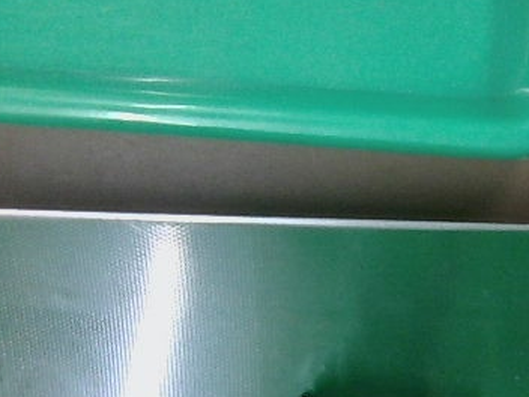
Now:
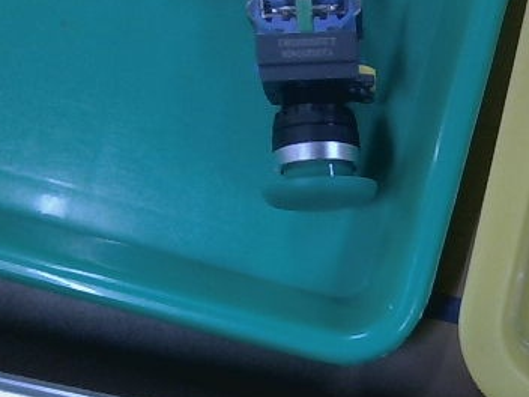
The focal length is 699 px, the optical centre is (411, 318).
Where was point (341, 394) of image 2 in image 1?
[516, 208]
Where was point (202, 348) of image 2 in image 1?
[358, 186]
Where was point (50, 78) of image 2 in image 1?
out of view
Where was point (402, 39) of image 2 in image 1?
out of view
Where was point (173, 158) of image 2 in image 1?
out of view
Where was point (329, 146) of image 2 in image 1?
out of view
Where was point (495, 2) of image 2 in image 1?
out of view
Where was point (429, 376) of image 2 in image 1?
out of view
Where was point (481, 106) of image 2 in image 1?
out of view
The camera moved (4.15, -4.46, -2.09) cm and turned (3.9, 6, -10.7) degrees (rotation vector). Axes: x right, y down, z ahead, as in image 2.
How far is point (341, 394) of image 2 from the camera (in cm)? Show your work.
In image 1: (516, 208)
Lens distortion: small
With the camera's turn undone = (516, 208) rotated by (-3.9, -6, 10.7) degrees = (456, 271)
Disparity in y = 271 - 394 = -123 px
Pixels from centre = 271 - 318 = -47 px
Depth = (focal length * move down - pixels from centre * move ahead) / disparity = (699 * (-4.46) - (-47) * (-2.09)) / (-123) = (-3117.54 - 98.23) / (-123) = -3215.77 / (-123) = 26.1 cm
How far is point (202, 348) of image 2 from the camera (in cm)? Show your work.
In image 1: (358, 186)
Lens distortion: small
With the camera's turn undone = (358, 186) rotated by (-3.9, -6, 10.7) degrees = (306, 219)
Disparity in y = 219 - 348 = -129 px
Pixels from centre = 219 - 318 = -99 px
Depth = (focal length * move down - pixels from centre * move ahead) / disparity = (699 * (-4.46) - (-99) * (-2.09)) / (-129) = (-3117.54 - 206.91) / (-129) = -3324.45 / (-129) = 25.8 cm
